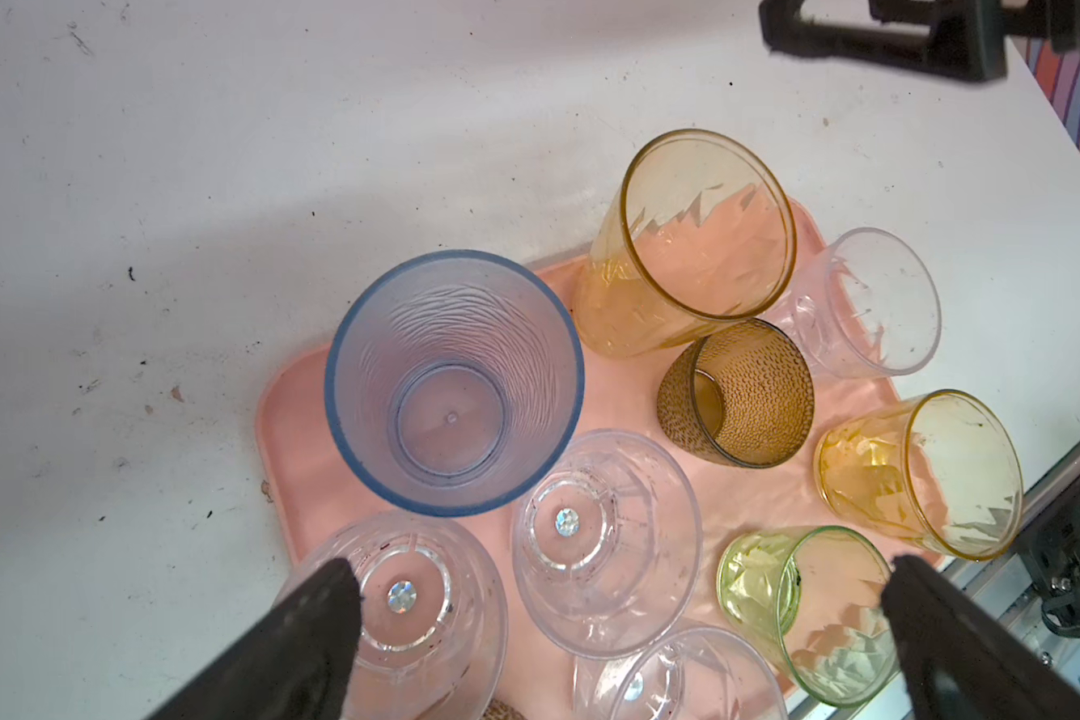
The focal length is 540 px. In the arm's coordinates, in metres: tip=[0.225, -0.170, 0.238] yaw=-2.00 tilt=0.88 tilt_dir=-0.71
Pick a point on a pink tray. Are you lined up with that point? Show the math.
Pink tray: pixel (319, 492)
Spot straight below the gripper: (482, 539)
Error right in the picture ≈ -0.083 m
Error up in the picture ≈ 0.021 m
Picture right, in the arm's axes = (cos(yaw), sin(yaw)) = (cos(-2.00), sin(-2.00)) = (-0.416, -0.909)
Picture up, in the arm's axes = (-sin(yaw), cos(yaw)) = (0.909, -0.416)
Move = error right × picture right + error up × picture up = -0.083 × (-0.416, -0.909) + 0.021 × (0.909, -0.416) = (0.054, 0.067) m
Target = tip + move = (0.225, -0.170) + (0.054, 0.067) = (0.279, -0.103) m
Length of the move = √(0.054² + 0.067²) = 0.086 m
Lined up (within 0.02 m)? 0.086 ≥ 0.02, so no
